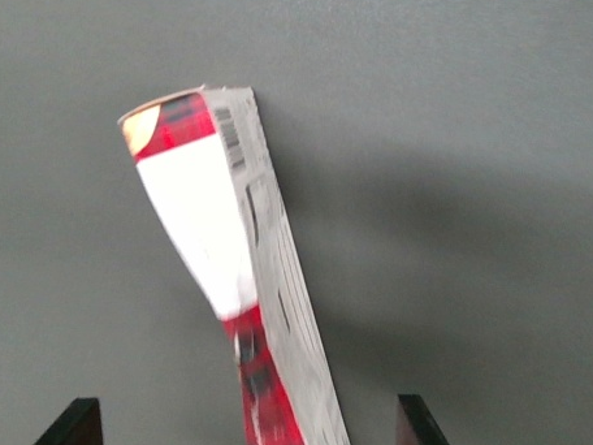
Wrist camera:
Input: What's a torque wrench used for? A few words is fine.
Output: Tightening bolts to a set torque
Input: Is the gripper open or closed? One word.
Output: Open
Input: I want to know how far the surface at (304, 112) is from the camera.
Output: 282mm.
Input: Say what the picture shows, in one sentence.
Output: A blurry, long narrow carton in red and white with a printed pale side lies on a plain grey surface, with two dark gripper fingertips at the bottom edge.
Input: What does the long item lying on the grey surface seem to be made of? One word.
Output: Cardboard
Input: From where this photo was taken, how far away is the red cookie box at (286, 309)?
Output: 275mm.
